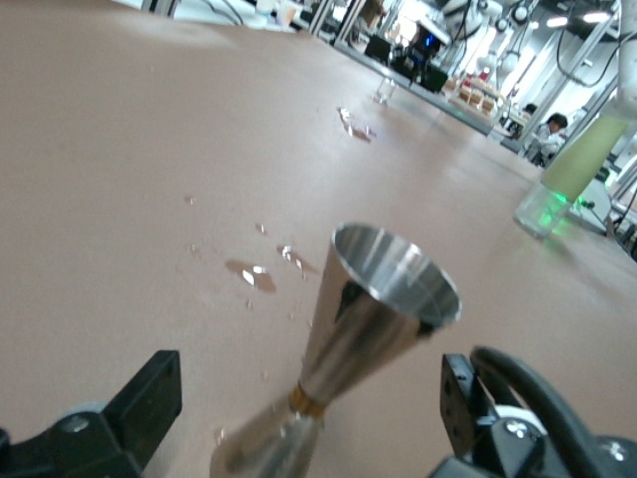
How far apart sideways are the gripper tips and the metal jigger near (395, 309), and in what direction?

1.0 inches right.

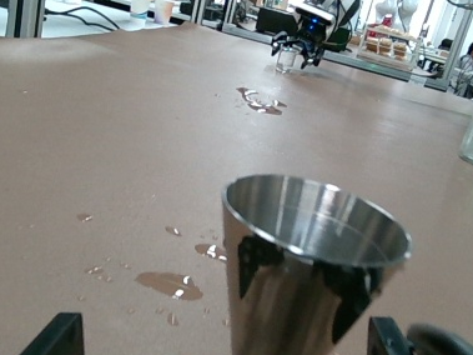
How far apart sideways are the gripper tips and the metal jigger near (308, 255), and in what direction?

0.8 inches right.

